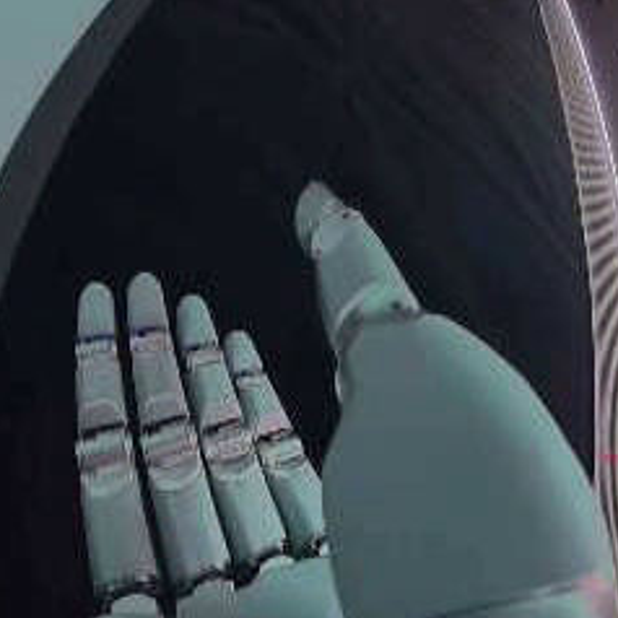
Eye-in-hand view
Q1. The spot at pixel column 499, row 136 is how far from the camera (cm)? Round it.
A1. around 121 centimetres

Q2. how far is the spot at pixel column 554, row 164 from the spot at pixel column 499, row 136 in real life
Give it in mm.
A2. around 444 millimetres

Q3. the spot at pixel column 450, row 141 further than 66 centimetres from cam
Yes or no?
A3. yes

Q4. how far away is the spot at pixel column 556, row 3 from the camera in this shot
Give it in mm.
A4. around 1672 millimetres

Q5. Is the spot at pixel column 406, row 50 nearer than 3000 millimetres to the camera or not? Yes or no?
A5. yes

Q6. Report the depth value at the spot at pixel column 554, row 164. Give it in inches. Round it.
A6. around 54 inches

